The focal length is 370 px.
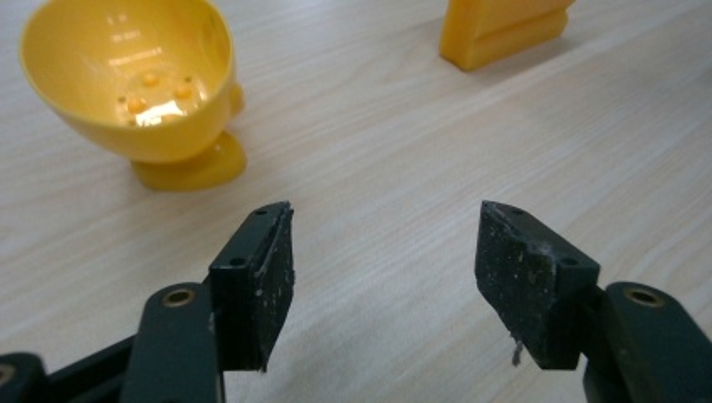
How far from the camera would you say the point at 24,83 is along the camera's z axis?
21.3cm

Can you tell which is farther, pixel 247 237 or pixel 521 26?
pixel 521 26

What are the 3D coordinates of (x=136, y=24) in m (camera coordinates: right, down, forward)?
(-0.112, -0.091, 0.185)

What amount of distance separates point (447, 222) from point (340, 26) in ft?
0.627

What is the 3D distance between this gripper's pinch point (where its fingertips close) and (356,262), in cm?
3.8

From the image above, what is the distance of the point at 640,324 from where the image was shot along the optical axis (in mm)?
56

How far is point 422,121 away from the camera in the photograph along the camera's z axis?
0.672 feet

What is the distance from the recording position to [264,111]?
0.671 ft

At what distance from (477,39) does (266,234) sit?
0.206 metres

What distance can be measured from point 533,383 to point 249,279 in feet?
0.344

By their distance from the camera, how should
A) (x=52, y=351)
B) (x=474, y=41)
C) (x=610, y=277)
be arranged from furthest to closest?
(x=474, y=41)
(x=610, y=277)
(x=52, y=351)

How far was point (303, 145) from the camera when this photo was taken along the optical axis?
0.188 m

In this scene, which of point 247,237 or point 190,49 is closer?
point 247,237

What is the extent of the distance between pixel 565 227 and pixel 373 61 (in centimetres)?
15.7

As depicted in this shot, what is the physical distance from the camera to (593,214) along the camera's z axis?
0.168 metres

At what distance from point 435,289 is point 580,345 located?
72 mm

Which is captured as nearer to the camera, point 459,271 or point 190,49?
point 459,271

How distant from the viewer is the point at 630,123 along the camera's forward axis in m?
0.214

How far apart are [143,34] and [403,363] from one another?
0.199m

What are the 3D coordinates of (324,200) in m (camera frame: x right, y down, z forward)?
(-0.014, -0.001, 0.165)

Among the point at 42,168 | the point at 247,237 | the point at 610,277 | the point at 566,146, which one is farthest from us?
the point at 566,146

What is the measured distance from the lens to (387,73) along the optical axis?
0.236m

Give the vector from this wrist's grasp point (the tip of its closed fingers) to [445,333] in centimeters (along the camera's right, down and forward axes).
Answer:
(2.2, 3.9, 1.6)

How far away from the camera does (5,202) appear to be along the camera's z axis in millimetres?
157

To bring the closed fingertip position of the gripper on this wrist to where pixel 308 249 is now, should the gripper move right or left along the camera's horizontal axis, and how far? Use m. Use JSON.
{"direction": "left", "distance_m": 0.029}

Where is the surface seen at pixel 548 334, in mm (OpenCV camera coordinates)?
(38, 26, 71)

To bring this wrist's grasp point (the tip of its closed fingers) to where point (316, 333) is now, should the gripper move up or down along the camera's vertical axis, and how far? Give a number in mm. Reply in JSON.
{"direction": "down", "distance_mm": 38}
